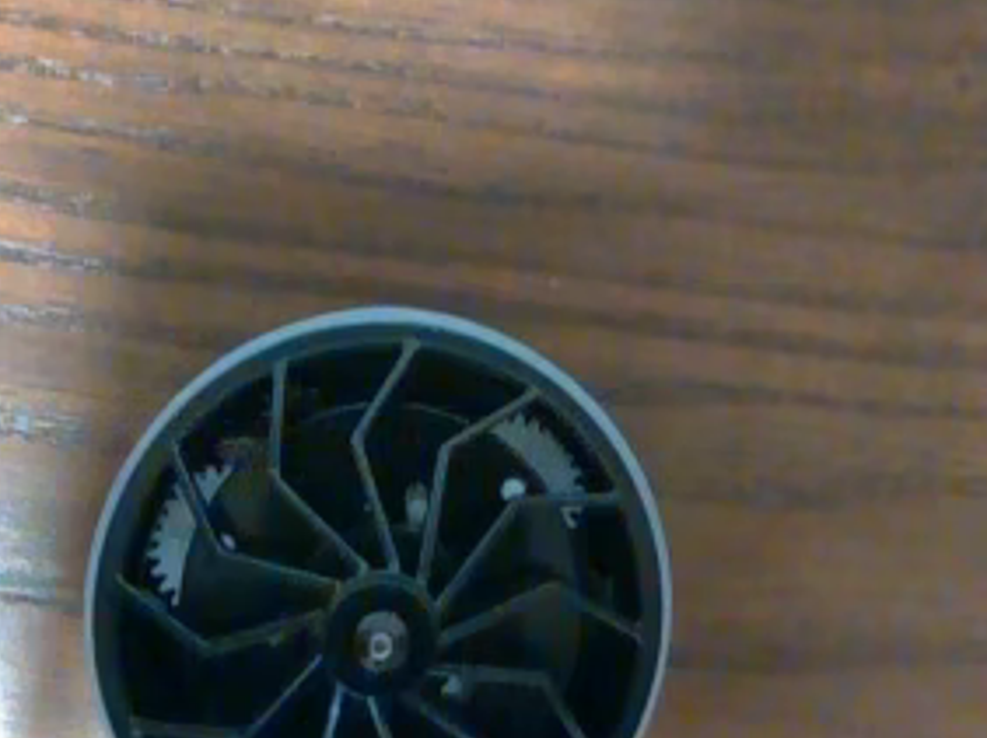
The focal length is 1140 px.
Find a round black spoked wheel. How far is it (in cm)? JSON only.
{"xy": [376, 589], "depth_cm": 9.7}
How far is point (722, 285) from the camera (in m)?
0.13
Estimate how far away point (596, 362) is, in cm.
12.7
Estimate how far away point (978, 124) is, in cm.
13.5
